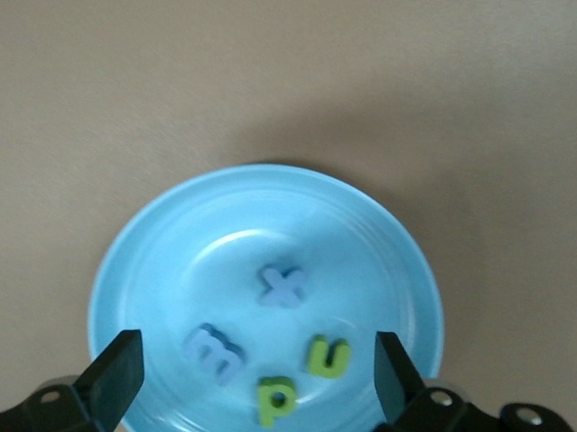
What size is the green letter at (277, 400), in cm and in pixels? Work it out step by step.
Real size ≈ 2.5 cm
Opposite edges: (276, 377), (278, 417)
Size in the image = sqrt((278 - 276)^2 + (417 - 377)^2) = 40 px
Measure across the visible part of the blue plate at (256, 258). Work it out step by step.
Real size ≈ 19.4 cm
Opposite edges: (90, 304), (440, 304)
Size in the image = 440 - 90 = 350 px
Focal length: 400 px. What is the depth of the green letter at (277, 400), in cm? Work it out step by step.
Distance = focal length * real size / size in the image = 400 * 2.5 / 40 = 25.0 cm
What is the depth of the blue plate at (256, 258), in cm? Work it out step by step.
Distance = focal length * real size / size in the image = 400 * 19.4 / 350 = 22.2 cm
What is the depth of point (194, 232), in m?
0.234
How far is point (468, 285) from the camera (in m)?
0.245
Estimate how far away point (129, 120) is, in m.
0.231
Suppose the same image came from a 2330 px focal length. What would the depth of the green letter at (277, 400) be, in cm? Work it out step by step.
Distance = focal length * real size / size in the image = 2330 * 2.5 / 40 = 145.6 cm
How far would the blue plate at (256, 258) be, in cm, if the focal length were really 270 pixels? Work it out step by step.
Distance = focal length * real size / size in the image = 270 * 19.4 / 350 = 15.0 cm
